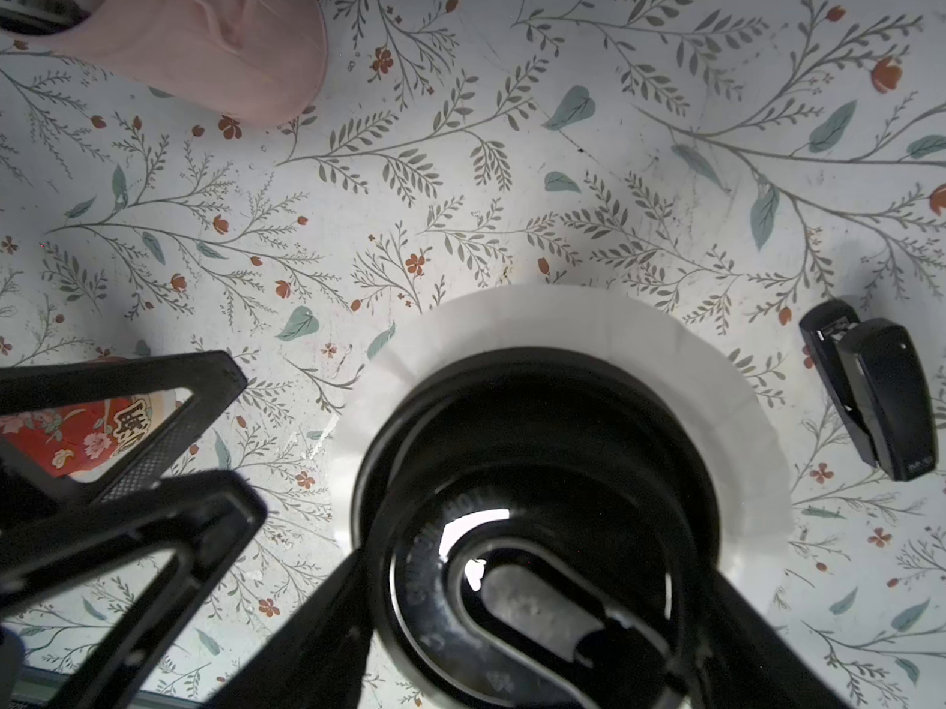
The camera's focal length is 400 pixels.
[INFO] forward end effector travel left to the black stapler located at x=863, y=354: 0.13m
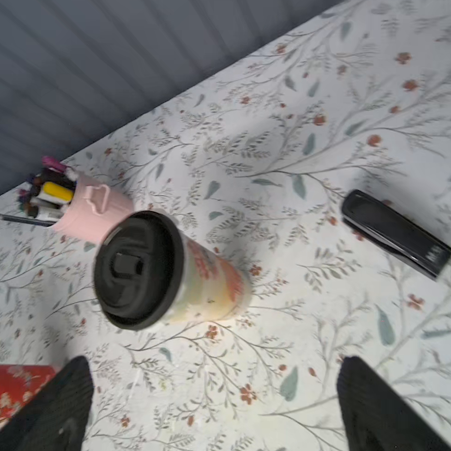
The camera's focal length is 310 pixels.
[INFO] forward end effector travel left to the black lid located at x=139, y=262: 0.13m
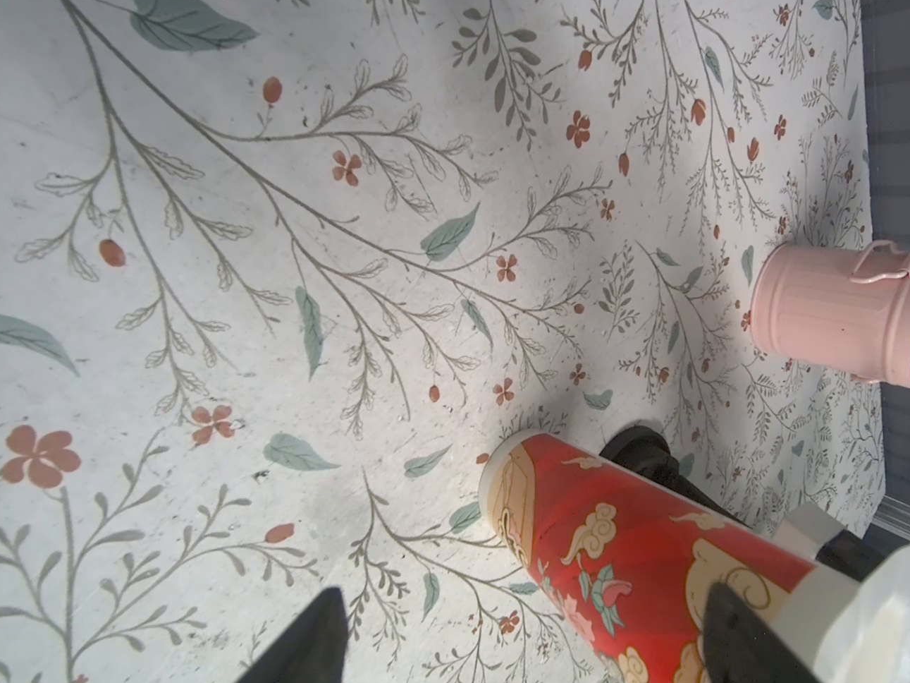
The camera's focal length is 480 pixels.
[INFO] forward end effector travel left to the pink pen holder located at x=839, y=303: 0.26m
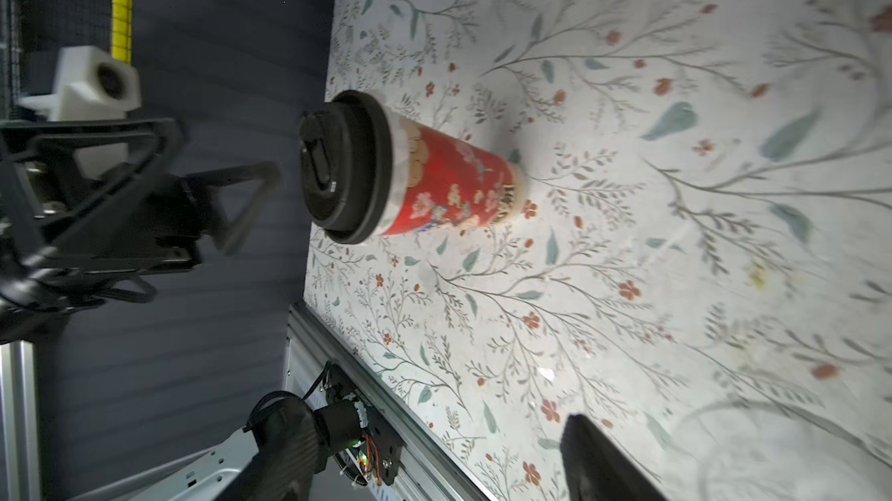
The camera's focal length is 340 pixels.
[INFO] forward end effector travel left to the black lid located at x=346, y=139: 0.13m
